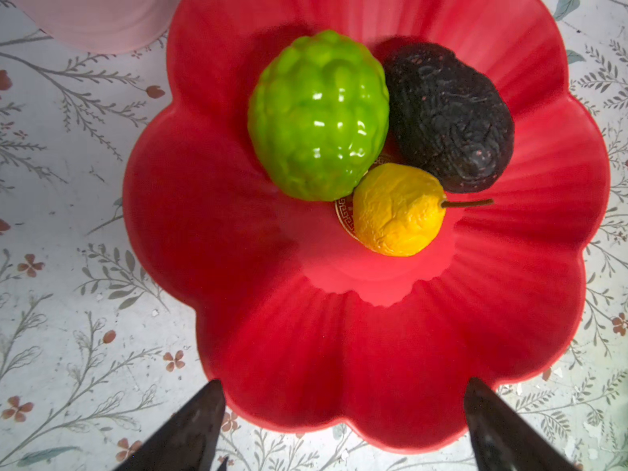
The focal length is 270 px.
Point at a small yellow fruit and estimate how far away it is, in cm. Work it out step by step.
Pixel: (397, 210)
Opposite edges: (352, 200), (443, 221)
Span in the image = √((443 − 352)² + (221 − 200)²) = 93 px
True span ≈ 5.0 cm
Distance from the camera = focal length × true span / span in the image = 270 × 5.0 / 93 = 14.5 cm
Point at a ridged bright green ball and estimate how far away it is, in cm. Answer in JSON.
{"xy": [317, 116], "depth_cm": 10.8}
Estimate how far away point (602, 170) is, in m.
0.160
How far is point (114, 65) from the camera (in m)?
0.159
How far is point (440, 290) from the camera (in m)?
0.190
